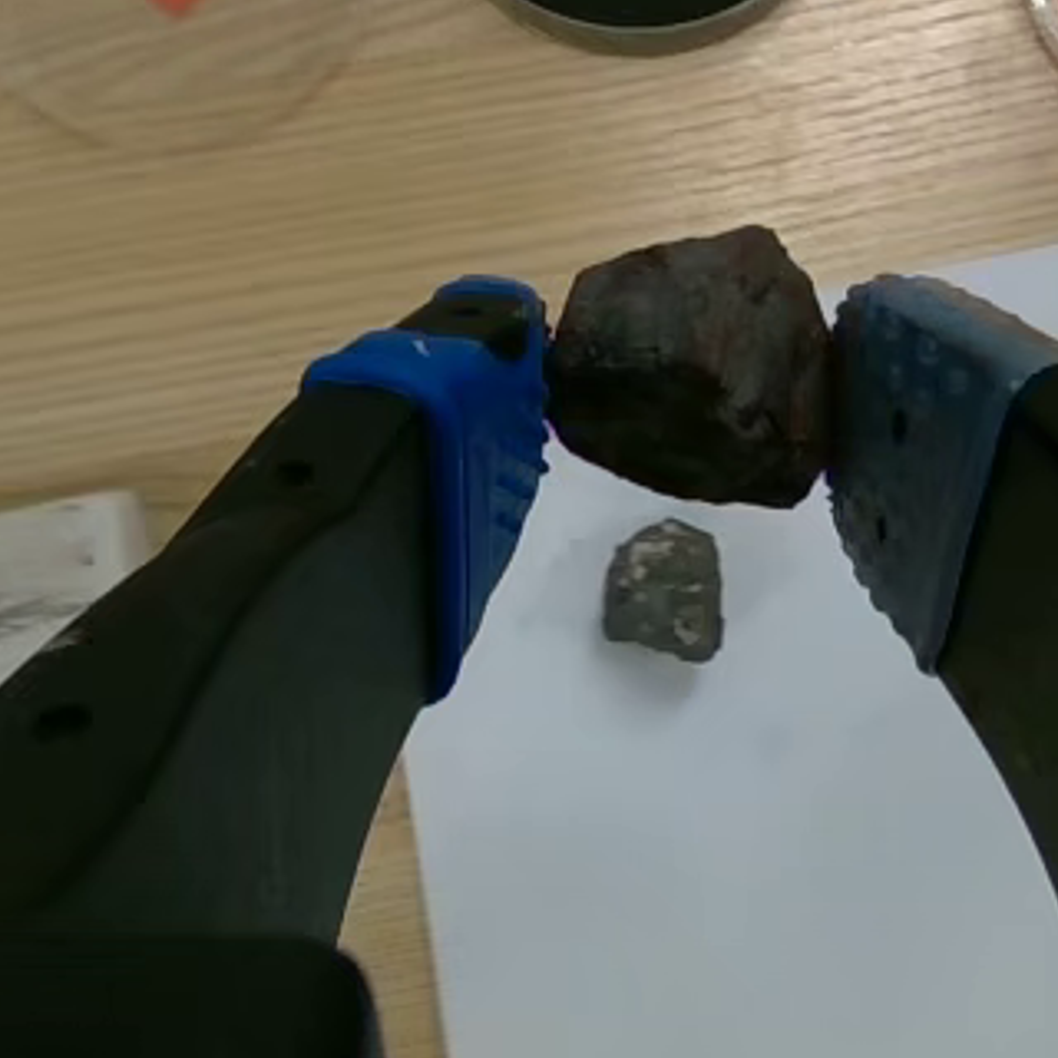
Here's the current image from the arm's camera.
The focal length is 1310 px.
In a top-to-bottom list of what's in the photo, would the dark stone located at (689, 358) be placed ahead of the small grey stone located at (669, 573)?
yes
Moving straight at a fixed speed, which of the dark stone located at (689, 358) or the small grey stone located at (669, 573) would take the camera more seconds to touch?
the small grey stone
